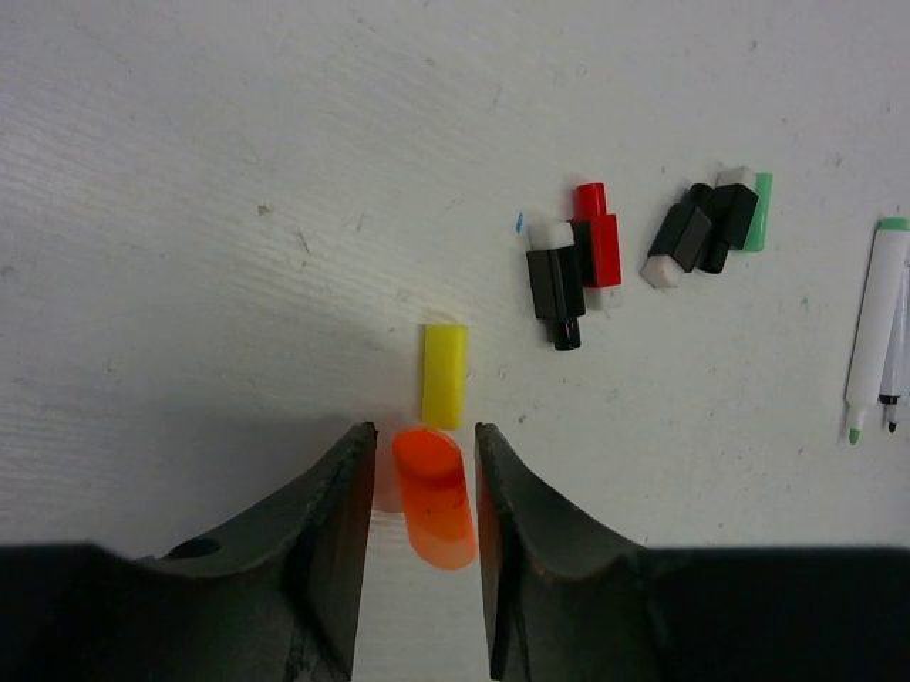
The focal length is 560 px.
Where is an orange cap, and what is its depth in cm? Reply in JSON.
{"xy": [428, 455], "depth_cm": 15.2}
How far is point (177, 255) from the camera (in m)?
0.131
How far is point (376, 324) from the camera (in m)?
0.156
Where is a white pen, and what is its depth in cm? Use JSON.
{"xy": [863, 372], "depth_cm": 26.7}
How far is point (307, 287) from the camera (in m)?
0.146
